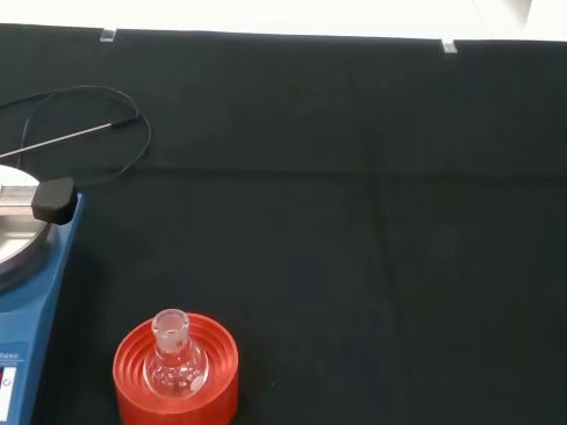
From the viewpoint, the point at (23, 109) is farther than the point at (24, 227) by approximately 29.1 cm.
